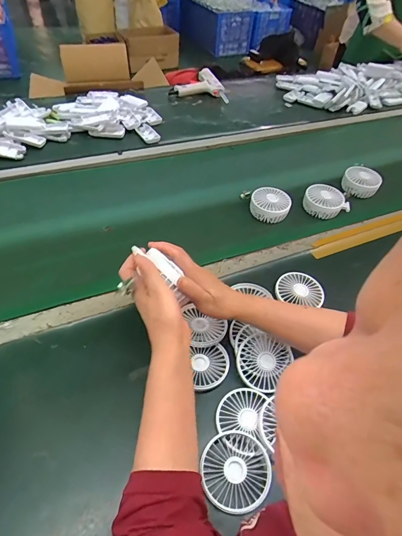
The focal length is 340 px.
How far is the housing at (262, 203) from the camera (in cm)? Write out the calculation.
Opposite edges: (240, 198), (291, 198)
True span ≈ 11.4 cm
Span in the image = 291 - 240 = 51 px
Depth = focal length * true span / span in the image = 340 * 11.4 / 51 = 76.0 cm
